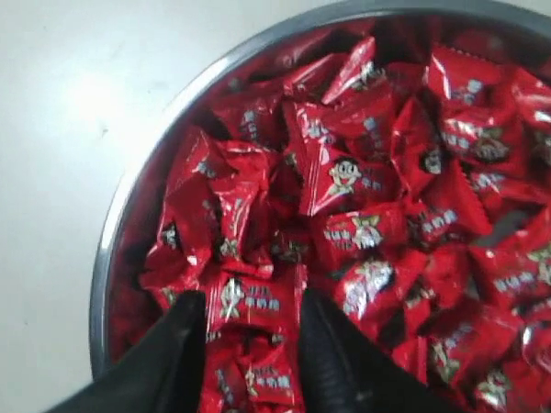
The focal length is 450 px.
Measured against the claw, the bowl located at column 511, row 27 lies right.
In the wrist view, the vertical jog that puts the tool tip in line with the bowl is 0.073 m up.
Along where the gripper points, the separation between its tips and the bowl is 0.068 m.
